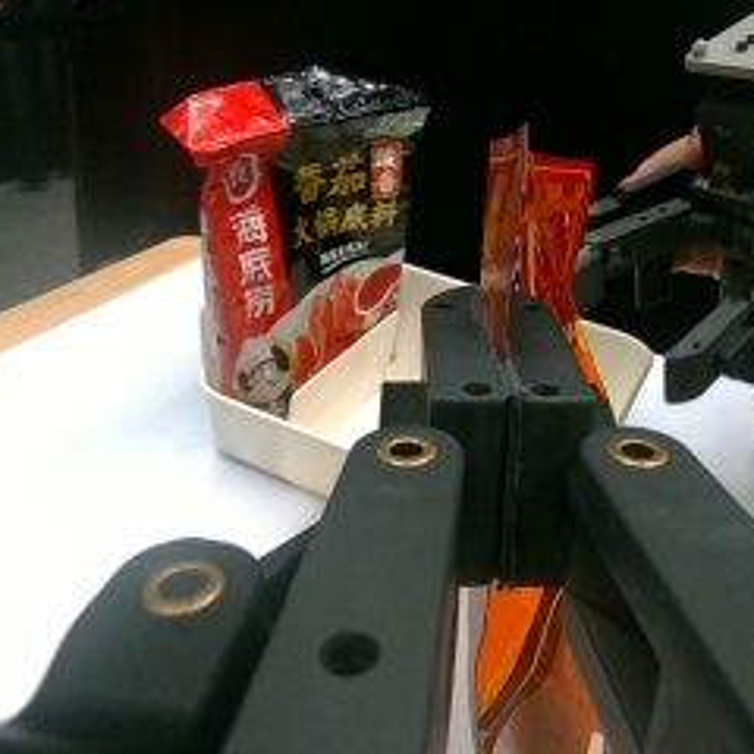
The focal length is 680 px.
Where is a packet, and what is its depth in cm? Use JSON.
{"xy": [296, 136], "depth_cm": 32.7}
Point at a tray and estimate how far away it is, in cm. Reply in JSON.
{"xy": [296, 447], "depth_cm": 36.1}
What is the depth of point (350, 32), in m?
1.135
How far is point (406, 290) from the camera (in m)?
0.452
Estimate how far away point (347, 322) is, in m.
0.413
